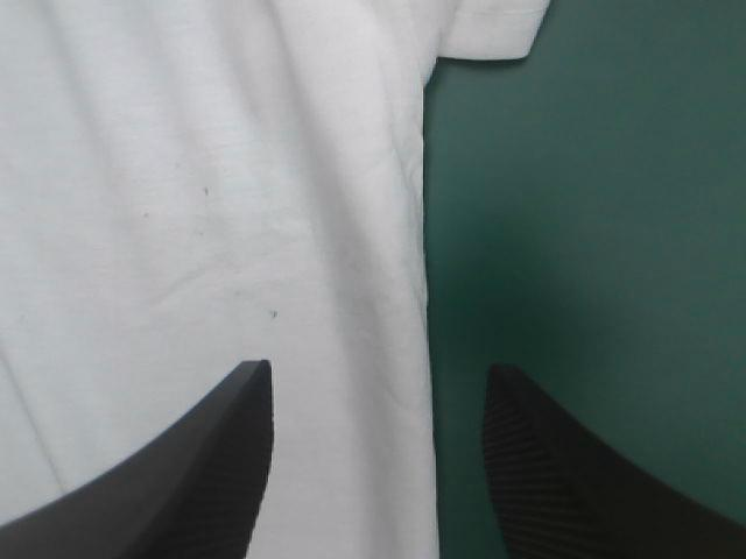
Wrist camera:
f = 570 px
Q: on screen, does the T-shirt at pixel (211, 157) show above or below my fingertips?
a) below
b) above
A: b) above
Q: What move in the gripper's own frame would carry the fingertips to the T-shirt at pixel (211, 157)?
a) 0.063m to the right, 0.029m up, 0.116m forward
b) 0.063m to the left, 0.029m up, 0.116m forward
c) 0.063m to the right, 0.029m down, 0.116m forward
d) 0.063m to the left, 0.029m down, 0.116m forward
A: b) 0.063m to the left, 0.029m up, 0.116m forward
